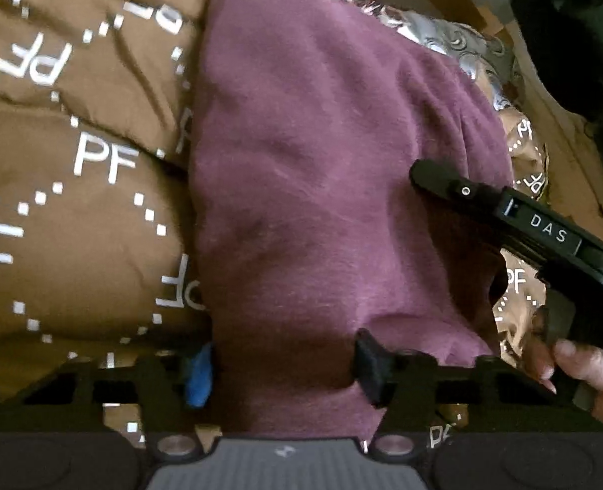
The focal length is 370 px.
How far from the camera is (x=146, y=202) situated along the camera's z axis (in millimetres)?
163

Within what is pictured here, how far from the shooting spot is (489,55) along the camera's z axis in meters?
0.393

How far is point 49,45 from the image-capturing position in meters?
0.128

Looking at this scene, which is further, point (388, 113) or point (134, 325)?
point (388, 113)

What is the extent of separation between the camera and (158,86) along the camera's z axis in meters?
0.160

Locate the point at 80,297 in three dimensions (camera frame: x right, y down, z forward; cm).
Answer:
(-8.9, 2.1, 13.0)

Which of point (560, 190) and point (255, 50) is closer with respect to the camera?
point (255, 50)

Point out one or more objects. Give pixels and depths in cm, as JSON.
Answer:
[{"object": "garment", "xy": [323, 160], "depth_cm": 15.5}]

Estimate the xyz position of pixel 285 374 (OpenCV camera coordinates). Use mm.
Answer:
(-6, 49, 135)

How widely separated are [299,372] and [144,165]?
0.120 metres

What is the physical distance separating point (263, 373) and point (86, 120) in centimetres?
14.0

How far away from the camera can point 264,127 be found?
0.150 m

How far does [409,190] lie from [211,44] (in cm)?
12.3

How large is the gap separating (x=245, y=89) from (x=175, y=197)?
6.4cm

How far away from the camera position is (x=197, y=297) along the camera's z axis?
0.565 ft

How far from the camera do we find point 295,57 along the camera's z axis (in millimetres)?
158

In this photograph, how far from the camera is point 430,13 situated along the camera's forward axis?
45.5cm

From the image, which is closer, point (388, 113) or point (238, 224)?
point (238, 224)
